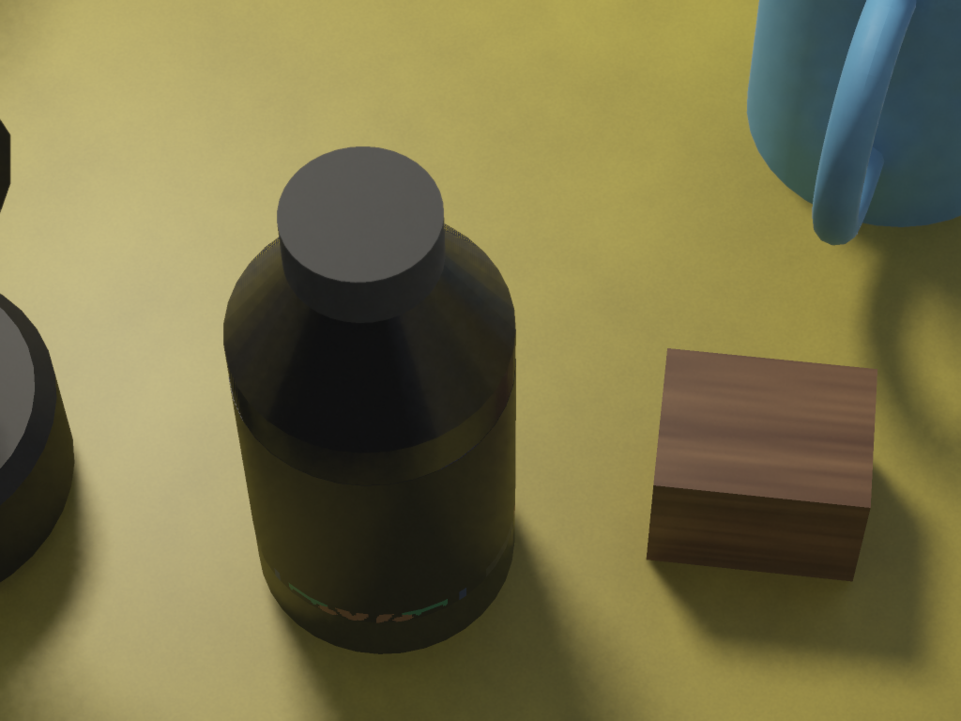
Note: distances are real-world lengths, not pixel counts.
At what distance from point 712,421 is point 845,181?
57 mm

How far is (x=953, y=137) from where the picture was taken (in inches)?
22.94

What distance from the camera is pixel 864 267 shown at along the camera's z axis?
604 mm

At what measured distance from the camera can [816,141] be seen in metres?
0.59

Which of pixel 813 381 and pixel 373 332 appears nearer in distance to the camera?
pixel 373 332

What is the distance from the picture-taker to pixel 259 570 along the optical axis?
563mm

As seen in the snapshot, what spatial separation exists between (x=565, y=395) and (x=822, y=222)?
0.07 metres

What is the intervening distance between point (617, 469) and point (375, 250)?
13.3 cm

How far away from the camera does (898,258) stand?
0.60m

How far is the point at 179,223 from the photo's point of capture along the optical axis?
612 millimetres

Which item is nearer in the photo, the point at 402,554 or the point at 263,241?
the point at 402,554

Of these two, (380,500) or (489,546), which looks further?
(489,546)

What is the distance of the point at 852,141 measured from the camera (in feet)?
1.75

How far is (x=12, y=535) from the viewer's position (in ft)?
1.80

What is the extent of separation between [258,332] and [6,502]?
0.09 m

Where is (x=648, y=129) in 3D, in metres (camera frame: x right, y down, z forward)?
(0.041, -0.056, 0.627)

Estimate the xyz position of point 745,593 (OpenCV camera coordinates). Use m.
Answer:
(0.057, 0.050, 0.559)
